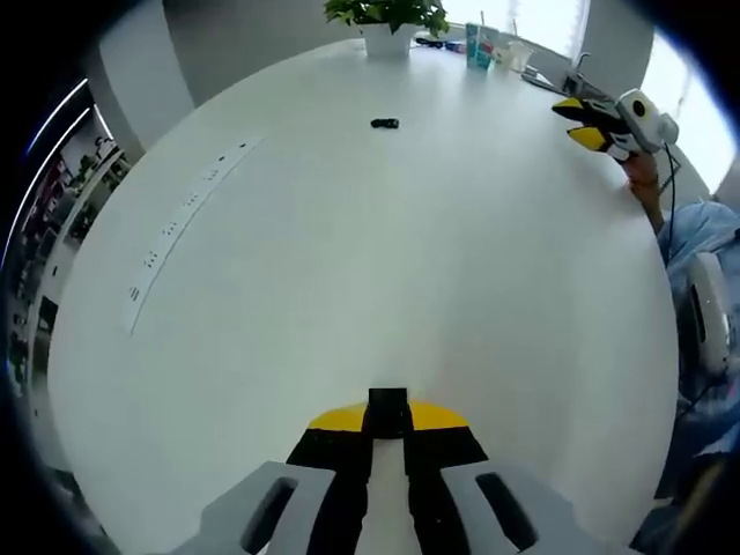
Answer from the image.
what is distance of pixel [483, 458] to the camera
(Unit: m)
The depth is 0.063 m.

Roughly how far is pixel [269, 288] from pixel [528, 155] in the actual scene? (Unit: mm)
Close to 309 mm.

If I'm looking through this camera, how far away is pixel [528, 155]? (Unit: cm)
Pixel [528, 155] sits about 22.3 cm away.

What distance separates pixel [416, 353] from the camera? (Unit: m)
Looks like 0.136 m.

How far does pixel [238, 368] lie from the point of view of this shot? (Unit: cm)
Maybe 13.3 cm.

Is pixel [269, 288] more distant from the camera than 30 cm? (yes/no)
no

